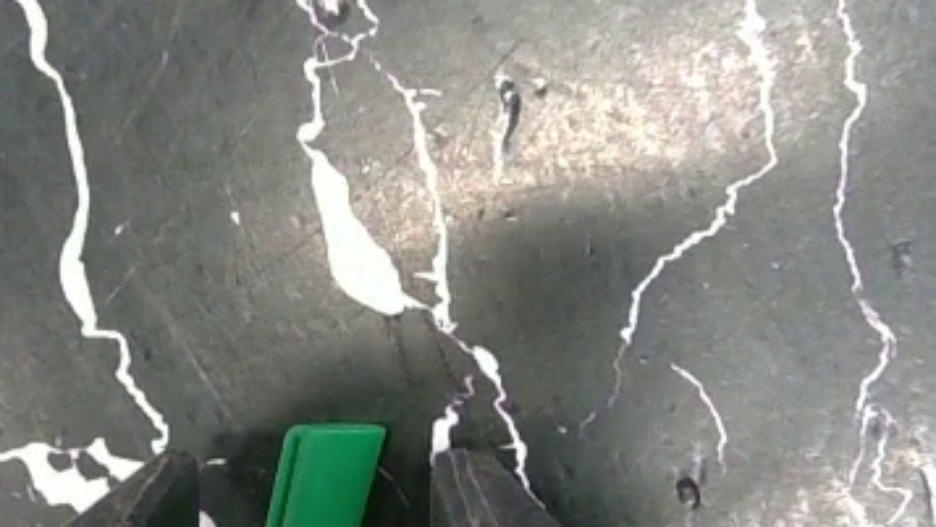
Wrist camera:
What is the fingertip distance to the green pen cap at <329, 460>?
0.003 m
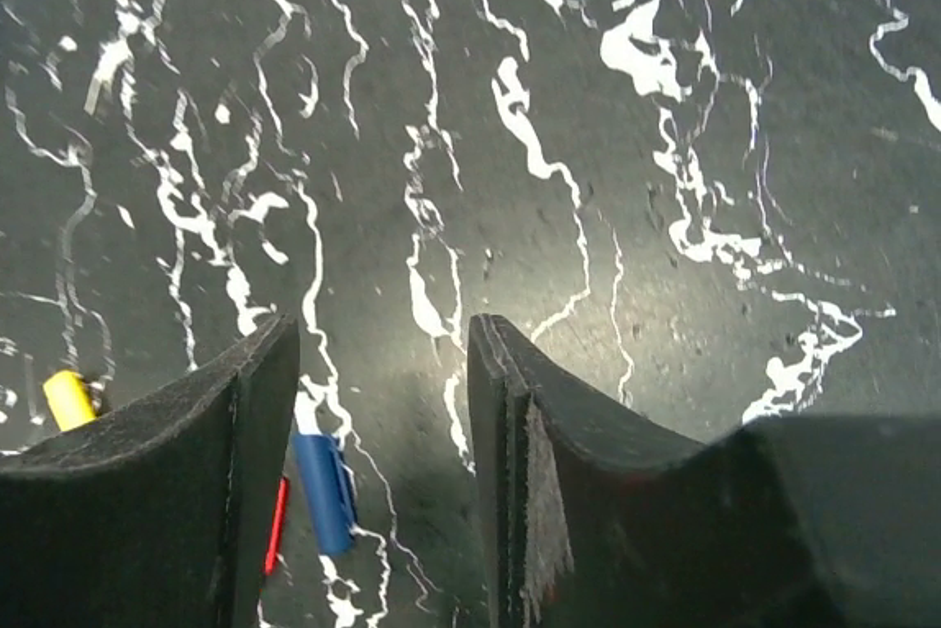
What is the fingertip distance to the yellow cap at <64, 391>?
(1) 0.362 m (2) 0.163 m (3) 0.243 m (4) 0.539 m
2
